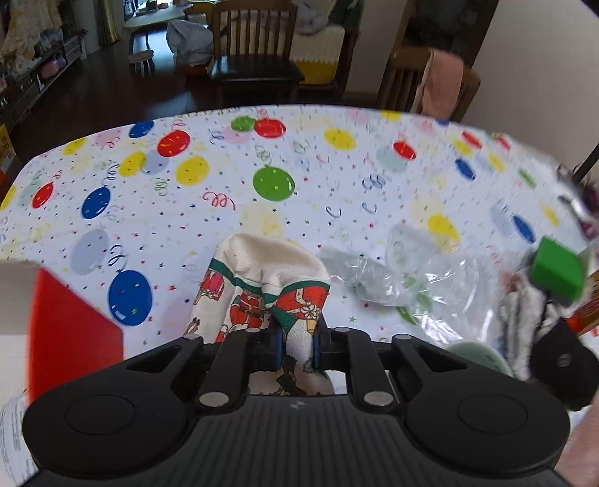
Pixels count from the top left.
What is the depth value of pixel (121, 88)? Report lengths in mm.
=> 1740
How far away does pixel (84, 257) sit from the point where this was shot? Report lengths in mm.
=> 213
Find the distance between pixel (503, 285) and pixel (486, 156). Report lengths in mm.
=> 277
need distance pixel (214, 133) to pixel (460, 253)
Report lengths in mm.
=> 324
Q: distance between pixel (84, 257) and pixel (121, 88)? Report lengths in mm.
=> 2422
Find the depth of pixel (137, 334). Report lengths in mm.
=> 187
